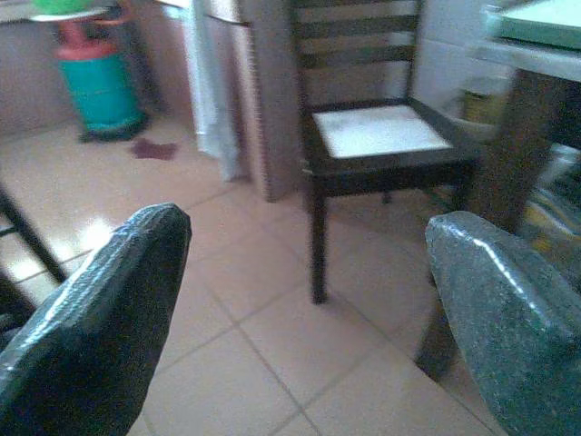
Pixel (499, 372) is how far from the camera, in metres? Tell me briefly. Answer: From the lens, pixel (499, 372) is about 0.069m away.
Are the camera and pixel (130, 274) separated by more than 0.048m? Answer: Yes.
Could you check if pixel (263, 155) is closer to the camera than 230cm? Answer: Yes.
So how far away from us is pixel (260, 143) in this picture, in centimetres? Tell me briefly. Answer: Relative to the camera, pixel (260, 143) sits at a depth of 119.8cm.
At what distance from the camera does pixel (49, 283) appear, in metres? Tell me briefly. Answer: Pixel (49, 283) is at a depth of 1.091m.
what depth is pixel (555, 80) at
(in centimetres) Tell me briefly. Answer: The distance from the camera to pixel (555, 80) is 38.5cm.
